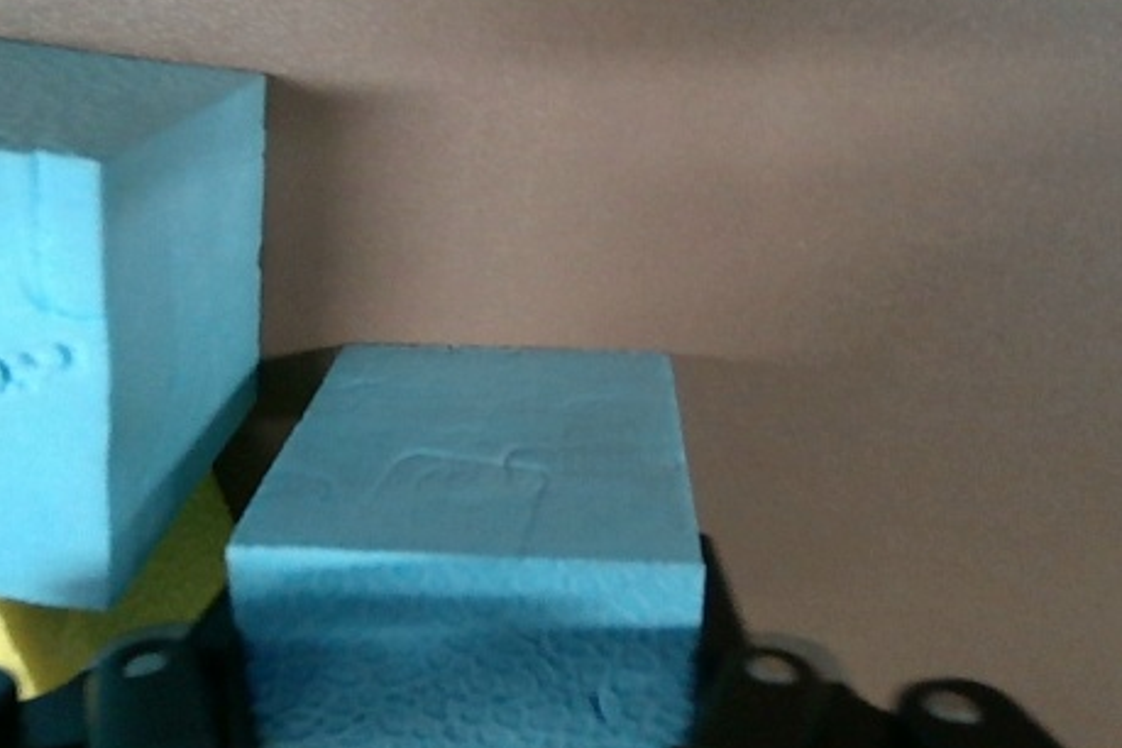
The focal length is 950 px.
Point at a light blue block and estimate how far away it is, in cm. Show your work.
Pixel: (465, 553)
Endpoints: (231, 585), (702, 585)
Apparent span = 702 − 231 = 471 px
Real span ≈ 5.9 cm
Depth = focal length × real span ÷ apparent span = 950 × 5.9 ÷ 471 = 11.9 cm
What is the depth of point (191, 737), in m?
0.094
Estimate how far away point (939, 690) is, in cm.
10.6
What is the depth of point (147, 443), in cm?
12.7
